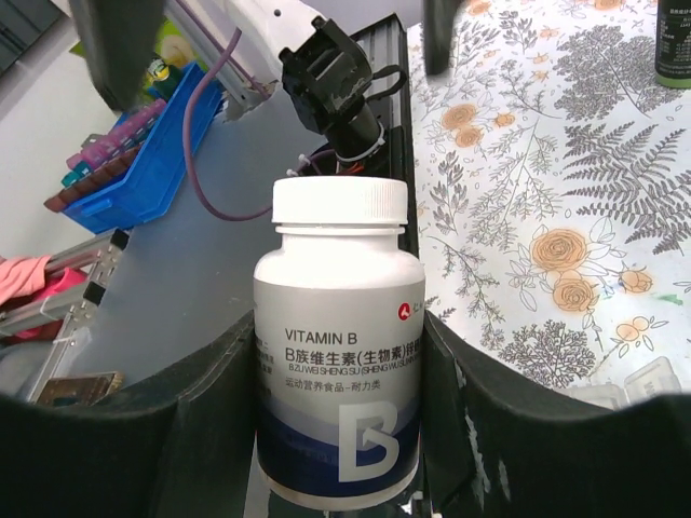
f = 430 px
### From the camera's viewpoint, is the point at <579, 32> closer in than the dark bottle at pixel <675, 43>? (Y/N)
N

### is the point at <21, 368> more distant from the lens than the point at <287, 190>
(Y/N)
Y

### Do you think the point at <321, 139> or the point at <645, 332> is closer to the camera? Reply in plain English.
Pretty sure it's the point at <645, 332>.

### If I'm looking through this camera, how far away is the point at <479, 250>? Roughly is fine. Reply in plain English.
The point at <479, 250> sits about 36 centimetres away.

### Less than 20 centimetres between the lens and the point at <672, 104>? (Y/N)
N

